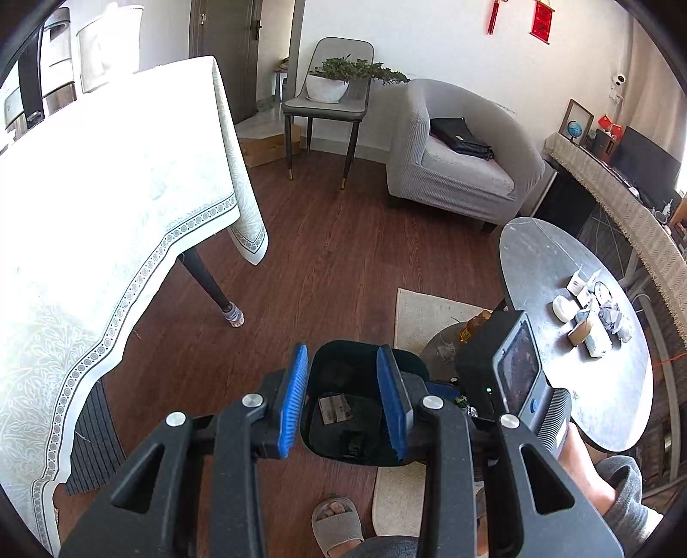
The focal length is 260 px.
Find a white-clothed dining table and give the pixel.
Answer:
(107, 215)

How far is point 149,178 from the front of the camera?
244 mm

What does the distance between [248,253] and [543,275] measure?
0.56 metres

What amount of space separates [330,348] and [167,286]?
0.72 metres

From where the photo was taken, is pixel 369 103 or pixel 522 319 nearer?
pixel 522 319

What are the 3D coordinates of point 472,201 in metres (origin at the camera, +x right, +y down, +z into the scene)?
(0.618, -0.390, 1.089)

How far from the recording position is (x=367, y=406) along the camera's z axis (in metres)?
0.66

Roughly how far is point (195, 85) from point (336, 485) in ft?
2.77

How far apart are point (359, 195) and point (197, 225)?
109.7 cm

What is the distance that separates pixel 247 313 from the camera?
2.673 ft

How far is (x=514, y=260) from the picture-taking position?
1.082 ft

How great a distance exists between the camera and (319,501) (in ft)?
1.61

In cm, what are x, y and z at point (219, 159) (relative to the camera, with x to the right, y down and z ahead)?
(-18.7, -19.2, 34.1)

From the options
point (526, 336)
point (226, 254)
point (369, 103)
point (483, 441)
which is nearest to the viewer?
point (483, 441)

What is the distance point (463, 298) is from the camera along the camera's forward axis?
971mm

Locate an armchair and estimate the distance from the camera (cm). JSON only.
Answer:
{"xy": [455, 172], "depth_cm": 100.1}

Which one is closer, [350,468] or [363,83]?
[350,468]

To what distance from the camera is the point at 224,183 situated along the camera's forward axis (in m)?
0.37

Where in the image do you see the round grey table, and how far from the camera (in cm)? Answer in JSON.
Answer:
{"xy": [558, 266], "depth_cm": 34.7}

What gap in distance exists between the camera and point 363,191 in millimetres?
1373
